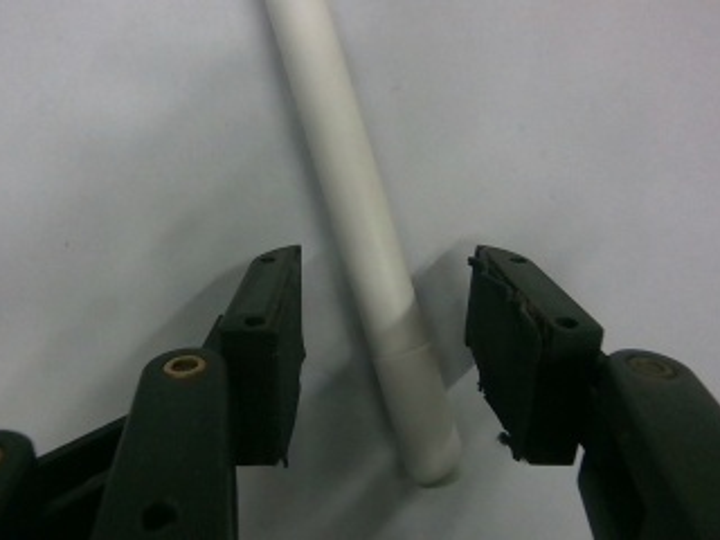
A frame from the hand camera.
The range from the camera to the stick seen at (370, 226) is 10.6cm.
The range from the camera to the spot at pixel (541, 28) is 11.7cm.
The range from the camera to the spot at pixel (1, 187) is 11.2cm.
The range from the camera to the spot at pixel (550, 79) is 11.7cm.
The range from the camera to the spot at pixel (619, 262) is 11.6cm.
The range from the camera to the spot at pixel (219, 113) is 11.4cm.
